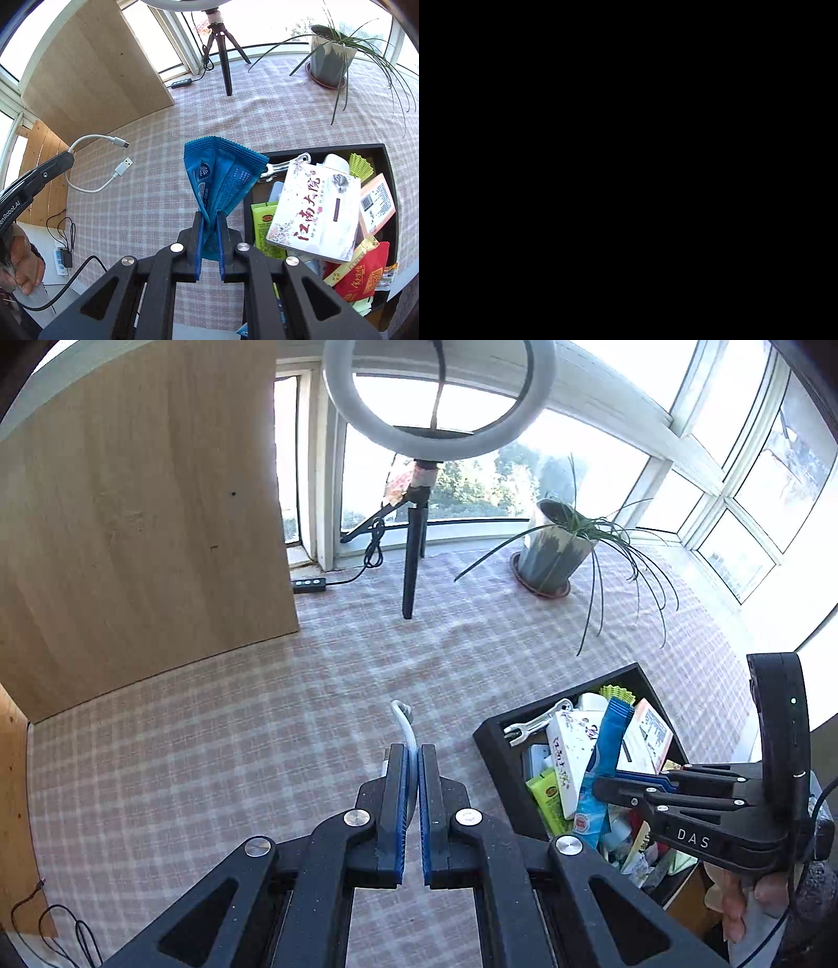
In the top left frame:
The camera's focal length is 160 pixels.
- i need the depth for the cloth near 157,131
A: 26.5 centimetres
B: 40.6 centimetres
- B
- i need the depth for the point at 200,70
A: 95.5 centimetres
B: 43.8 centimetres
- B
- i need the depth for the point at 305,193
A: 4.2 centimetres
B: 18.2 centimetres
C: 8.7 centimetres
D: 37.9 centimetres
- B
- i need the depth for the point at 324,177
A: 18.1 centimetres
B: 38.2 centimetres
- A
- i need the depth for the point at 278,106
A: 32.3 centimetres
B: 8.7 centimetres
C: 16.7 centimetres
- A
